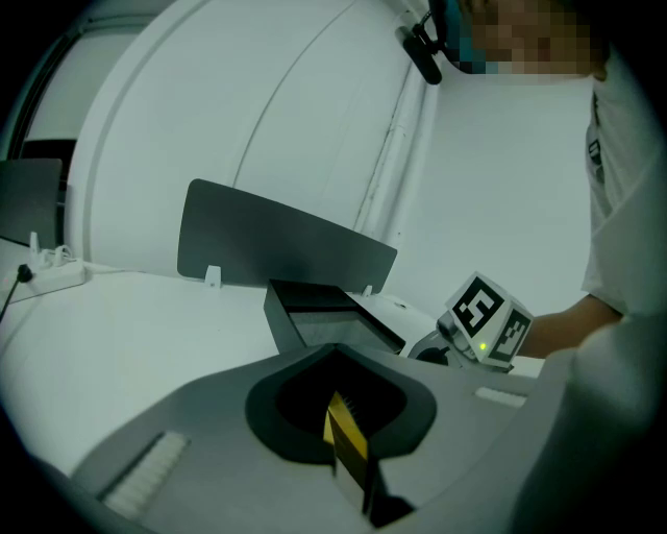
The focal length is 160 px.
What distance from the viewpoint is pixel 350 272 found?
607 mm

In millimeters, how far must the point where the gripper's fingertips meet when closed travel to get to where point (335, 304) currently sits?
243

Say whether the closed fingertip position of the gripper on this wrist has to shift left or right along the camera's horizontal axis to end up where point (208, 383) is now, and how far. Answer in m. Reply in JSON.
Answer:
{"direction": "left", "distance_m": 0.052}

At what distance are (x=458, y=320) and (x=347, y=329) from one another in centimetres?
19.5

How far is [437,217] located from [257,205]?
0.841 m

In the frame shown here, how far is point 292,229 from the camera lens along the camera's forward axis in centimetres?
42.1

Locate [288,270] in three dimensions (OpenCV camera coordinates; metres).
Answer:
(-0.138, 0.014, 0.461)

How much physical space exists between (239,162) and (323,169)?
0.964 feet

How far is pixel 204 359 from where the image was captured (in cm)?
17.2

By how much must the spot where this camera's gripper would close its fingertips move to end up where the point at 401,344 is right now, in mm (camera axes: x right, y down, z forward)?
(125, 102, 167)

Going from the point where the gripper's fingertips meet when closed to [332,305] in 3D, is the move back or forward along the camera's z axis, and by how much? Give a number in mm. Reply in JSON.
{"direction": "forward", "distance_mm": 231}

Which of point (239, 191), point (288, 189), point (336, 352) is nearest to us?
point (336, 352)

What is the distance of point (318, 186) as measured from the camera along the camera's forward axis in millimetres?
547

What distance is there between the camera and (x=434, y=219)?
746 millimetres

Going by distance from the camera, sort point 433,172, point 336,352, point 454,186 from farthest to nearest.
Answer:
point 433,172 > point 454,186 > point 336,352

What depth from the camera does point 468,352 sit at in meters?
0.135

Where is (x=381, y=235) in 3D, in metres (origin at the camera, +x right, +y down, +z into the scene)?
(0.257, -0.167, 0.816)

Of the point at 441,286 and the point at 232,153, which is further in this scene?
the point at 441,286

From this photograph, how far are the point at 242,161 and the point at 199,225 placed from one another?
0.805 feet

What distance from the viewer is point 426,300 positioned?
755mm

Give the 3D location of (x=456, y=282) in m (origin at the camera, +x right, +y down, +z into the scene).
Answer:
(0.608, 0.079, 0.661)

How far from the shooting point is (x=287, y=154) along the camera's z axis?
0.447 metres

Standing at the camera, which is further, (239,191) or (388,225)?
(388,225)

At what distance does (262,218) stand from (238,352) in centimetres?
30.2

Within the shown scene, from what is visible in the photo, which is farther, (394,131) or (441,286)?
(441,286)

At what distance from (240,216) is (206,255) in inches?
4.95

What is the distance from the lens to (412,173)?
71.7cm
